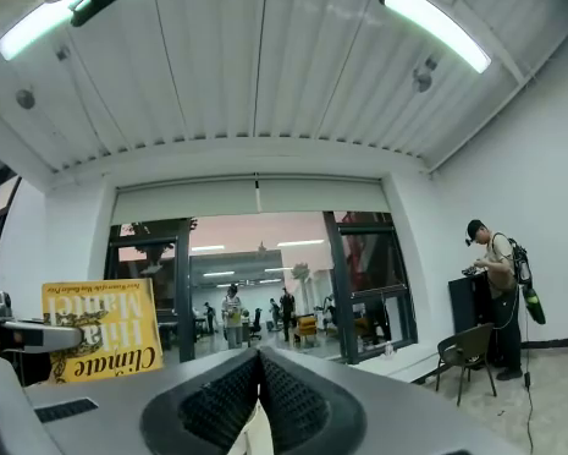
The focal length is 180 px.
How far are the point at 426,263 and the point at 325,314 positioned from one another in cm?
142.2

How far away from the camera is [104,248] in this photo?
1494 mm

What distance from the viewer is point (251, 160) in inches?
81.44

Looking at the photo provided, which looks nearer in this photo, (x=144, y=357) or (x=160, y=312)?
(x=144, y=357)

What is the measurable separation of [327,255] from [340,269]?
23.8cm

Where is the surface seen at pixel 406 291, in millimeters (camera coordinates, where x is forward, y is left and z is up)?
(2104, -1602, -776)

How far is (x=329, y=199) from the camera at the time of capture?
230.8 cm

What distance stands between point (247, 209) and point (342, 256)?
121.3 centimetres

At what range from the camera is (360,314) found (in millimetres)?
2035

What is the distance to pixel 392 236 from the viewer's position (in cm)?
240.7

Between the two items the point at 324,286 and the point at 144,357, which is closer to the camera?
the point at 144,357

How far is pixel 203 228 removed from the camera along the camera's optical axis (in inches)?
78.67

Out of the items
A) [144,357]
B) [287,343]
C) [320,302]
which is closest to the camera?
[144,357]

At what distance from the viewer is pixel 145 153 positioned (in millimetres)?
1769

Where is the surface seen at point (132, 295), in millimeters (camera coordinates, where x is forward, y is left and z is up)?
(226, 245, -104)

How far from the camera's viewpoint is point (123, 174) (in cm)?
171.1

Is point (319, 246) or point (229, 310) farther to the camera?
point (319, 246)

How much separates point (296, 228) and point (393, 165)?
1743 mm

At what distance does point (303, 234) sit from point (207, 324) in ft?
4.908

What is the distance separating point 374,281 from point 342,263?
52.2 cm

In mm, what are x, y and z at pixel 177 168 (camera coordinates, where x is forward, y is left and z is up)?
(1893, 1194, 715)

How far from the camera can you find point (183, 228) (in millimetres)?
1848

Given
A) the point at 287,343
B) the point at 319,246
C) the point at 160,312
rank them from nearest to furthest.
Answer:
the point at 160,312, the point at 287,343, the point at 319,246
